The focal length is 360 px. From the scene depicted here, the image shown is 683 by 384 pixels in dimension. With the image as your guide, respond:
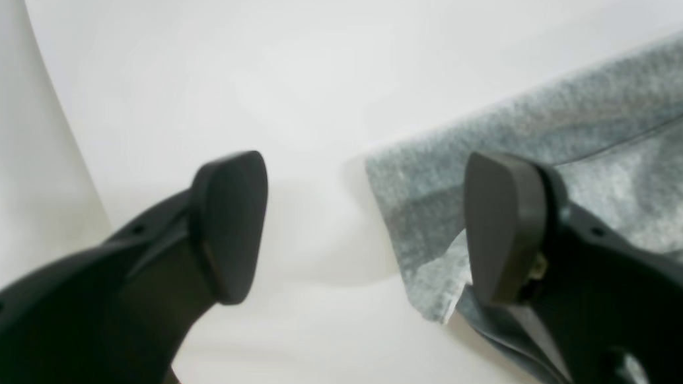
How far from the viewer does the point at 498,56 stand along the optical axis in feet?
0.566

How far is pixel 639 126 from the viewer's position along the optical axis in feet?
0.503

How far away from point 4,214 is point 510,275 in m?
0.431

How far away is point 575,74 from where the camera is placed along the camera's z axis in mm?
160

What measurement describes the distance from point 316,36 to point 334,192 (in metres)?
0.094

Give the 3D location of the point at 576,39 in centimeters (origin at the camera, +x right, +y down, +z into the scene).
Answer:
(10.9, -7.0, 15.6)

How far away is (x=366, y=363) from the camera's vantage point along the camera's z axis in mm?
258

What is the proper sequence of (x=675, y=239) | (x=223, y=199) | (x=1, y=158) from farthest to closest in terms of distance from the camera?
(x=1, y=158)
(x=675, y=239)
(x=223, y=199)

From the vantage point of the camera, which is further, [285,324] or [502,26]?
[285,324]

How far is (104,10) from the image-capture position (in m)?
0.276

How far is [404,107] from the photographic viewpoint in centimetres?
20.0

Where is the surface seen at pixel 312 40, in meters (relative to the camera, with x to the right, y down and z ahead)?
(-0.016, -0.089, 0.214)

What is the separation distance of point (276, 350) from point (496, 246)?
25.8 centimetres

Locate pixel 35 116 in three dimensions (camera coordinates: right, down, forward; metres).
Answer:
(-0.262, -0.065, 0.332)

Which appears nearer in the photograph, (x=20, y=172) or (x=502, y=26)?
(x=502, y=26)

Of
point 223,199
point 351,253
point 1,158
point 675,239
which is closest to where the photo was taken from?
point 223,199

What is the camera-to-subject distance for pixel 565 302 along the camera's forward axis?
7.1 centimetres

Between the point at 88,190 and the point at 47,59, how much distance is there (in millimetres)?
111

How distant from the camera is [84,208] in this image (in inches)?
13.48

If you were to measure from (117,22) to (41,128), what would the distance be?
0.434 ft

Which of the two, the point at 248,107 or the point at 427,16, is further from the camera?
the point at 248,107

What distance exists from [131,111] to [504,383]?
0.328 m

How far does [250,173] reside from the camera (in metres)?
0.105
